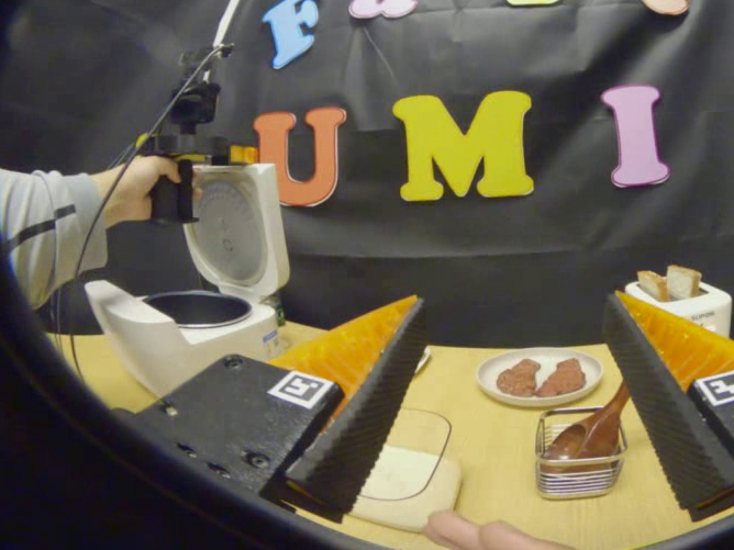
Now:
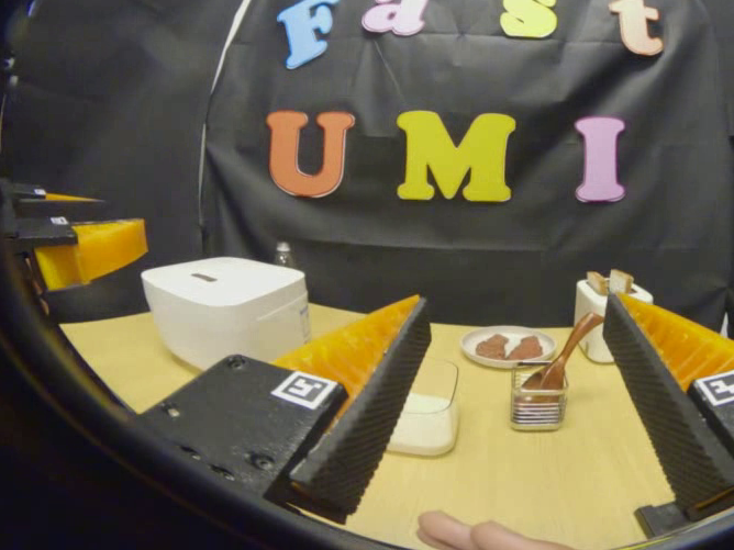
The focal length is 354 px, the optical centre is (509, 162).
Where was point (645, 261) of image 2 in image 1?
[702, 253]
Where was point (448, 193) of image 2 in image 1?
[460, 190]
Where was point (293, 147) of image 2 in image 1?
[283, 152]
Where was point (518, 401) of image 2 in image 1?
[547, 473]
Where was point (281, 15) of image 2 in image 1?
[266, 16]
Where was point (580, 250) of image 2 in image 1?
[624, 246]
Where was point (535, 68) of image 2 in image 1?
[547, 37]
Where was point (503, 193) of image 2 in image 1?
[525, 185]
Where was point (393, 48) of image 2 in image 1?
[385, 32]
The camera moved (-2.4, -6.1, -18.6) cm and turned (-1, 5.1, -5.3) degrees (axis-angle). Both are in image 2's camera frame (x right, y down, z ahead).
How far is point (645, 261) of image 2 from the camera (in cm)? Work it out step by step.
Match in image 1: (702, 253)
Lens distortion: too large to triangulate
Depth ≈ 102.9 cm
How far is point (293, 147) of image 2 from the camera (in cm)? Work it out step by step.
Match in image 1: (283, 152)
Lens distortion: too large to triangulate
Depth ≈ 101.1 cm
